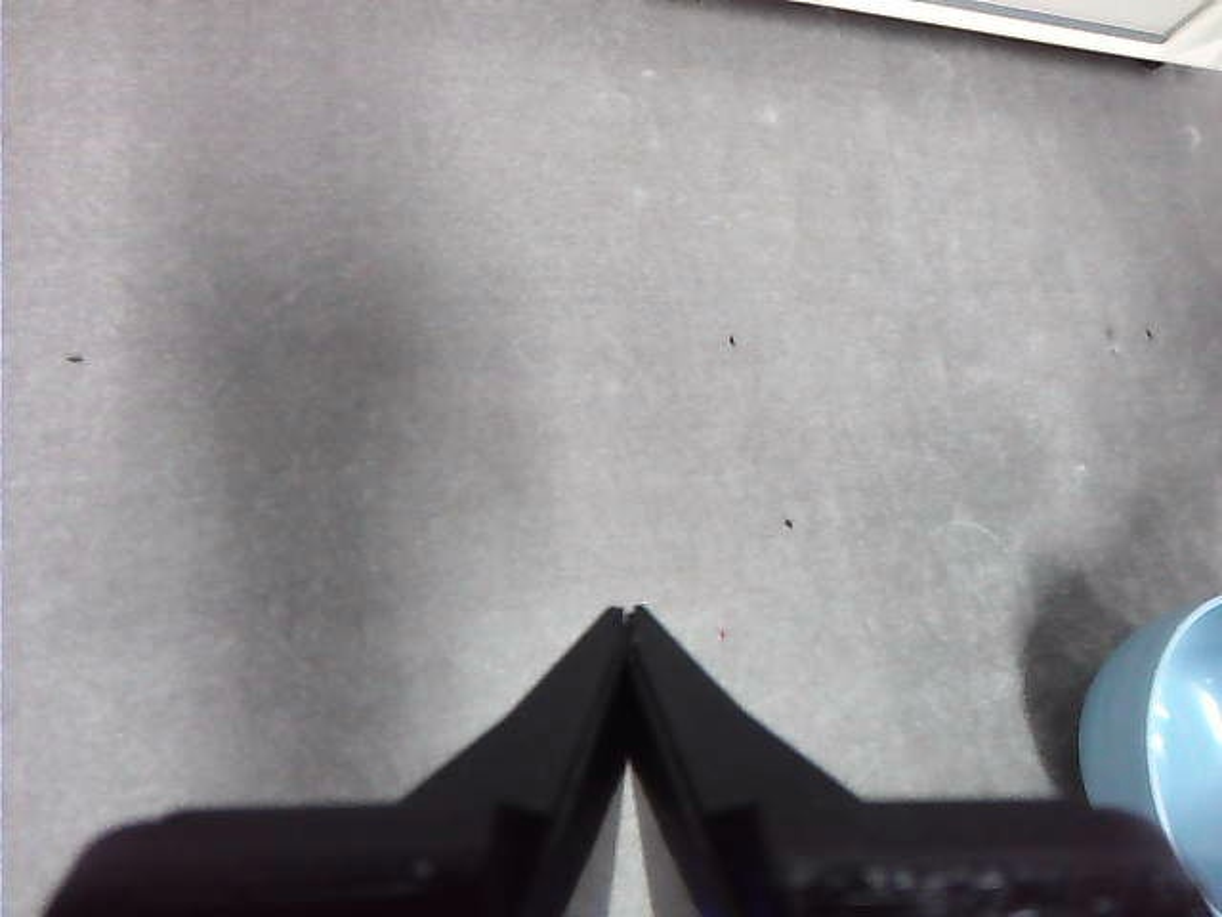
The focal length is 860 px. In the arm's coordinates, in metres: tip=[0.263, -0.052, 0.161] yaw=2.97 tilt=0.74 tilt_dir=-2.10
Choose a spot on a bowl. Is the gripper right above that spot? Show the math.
Bowl: at (1152, 715)
Where the gripper would land: (480, 695)
Gap right in the image ~ 0.207 m
Gap up in the image ~ -0.007 m
Image right, in the arm's axes = (cos(yaw), sin(yaw)) = (cos(2.97), sin(2.97)) = (-0.985, 0.171)
Image up, in the arm's axes = (-sin(yaw), cos(yaw)) = (-0.171, -0.985)
Move = gap right * image right + gap up * image up = 0.207 * (-0.985, 0.171) + (-0.007) * (-0.171, -0.985) = (-0.203, 0.042) m
Goal = tip + move = (0.263, -0.052) + (-0.203, 0.042) = (0.060, -0.010) m
Length of the move = sqrt((-0.203)**2 + 0.042**2) = 0.207 m
Lined up (within 0.02 m)? 0.207 >= 0.02, so no
